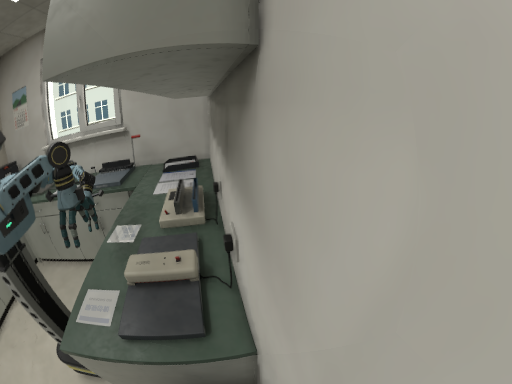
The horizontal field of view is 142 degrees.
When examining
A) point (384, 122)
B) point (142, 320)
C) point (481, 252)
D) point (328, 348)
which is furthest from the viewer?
point (142, 320)

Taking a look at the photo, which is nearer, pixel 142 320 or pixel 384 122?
pixel 384 122

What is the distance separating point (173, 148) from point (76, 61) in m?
2.009

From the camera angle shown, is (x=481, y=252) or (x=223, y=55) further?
(x=223, y=55)

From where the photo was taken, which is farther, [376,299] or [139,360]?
[139,360]

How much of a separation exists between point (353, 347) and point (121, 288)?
2.560 feet

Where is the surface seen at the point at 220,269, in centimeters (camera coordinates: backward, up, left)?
(-71.8, -28.5, 13.0)

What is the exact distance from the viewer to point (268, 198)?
0.211 meters

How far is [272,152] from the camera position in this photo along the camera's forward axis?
18.3 centimetres

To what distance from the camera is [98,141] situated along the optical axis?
5.634 ft

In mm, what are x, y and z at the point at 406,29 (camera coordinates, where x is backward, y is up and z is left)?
(-38, 51, -47)

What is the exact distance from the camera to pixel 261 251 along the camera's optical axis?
26.8 cm

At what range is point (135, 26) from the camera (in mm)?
132

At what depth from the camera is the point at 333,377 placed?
95 mm

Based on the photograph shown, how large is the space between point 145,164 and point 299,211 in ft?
7.263

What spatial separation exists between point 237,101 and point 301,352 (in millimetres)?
355

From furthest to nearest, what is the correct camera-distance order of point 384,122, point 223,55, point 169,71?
point 169,71
point 223,55
point 384,122

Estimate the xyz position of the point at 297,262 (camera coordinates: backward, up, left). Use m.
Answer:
(-0.152, -0.054, -0.032)

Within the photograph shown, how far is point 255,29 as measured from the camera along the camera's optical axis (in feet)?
0.540

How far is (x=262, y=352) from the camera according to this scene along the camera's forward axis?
368 millimetres

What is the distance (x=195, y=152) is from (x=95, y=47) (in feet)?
6.629

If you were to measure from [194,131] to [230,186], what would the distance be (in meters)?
1.664

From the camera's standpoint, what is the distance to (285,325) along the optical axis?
0.193 m
